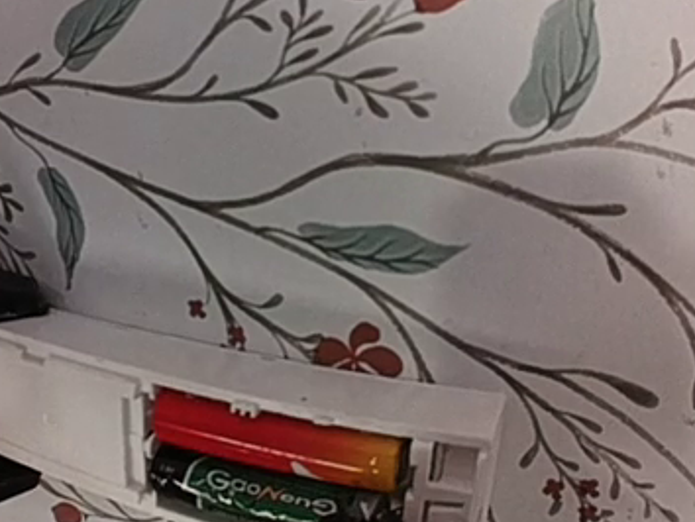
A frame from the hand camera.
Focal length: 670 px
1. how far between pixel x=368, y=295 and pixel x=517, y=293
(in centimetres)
Approximately 2.6 cm.
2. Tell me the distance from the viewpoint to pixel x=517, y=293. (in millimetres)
Roughly 110 mm from the viewpoint.
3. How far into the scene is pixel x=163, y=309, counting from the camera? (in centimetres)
Approximately 13.3 cm.
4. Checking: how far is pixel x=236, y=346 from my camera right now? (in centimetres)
About 12.8 cm.
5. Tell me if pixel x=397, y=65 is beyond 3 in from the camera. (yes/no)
yes
